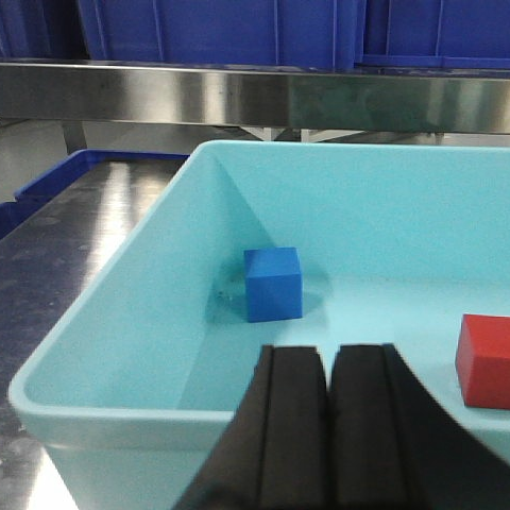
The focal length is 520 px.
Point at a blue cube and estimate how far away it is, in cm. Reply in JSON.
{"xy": [273, 284], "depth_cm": 32.4}
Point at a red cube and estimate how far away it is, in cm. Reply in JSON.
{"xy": [499, 360], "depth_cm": 25.5}
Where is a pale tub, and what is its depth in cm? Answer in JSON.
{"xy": [146, 308], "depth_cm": 23.5}
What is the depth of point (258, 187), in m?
0.359
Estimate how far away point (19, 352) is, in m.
0.286
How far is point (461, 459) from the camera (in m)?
0.073
